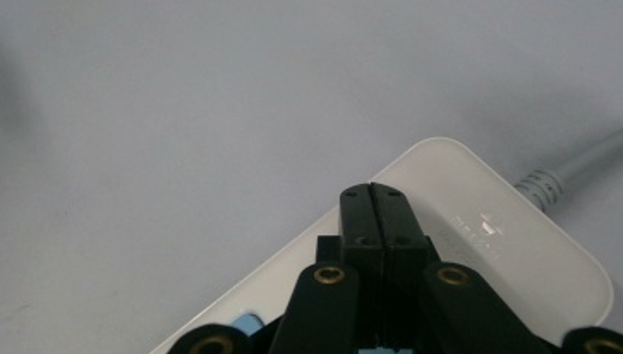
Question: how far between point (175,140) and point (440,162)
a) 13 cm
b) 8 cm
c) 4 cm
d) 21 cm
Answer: a) 13 cm

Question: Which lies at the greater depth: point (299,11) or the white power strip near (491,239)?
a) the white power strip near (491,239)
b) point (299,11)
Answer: b) point (299,11)

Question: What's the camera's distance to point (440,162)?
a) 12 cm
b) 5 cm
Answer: a) 12 cm

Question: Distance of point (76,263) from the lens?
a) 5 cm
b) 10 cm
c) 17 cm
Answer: c) 17 cm

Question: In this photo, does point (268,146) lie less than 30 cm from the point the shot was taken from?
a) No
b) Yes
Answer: b) Yes

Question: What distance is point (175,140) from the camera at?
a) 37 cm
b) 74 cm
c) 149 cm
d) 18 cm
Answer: d) 18 cm

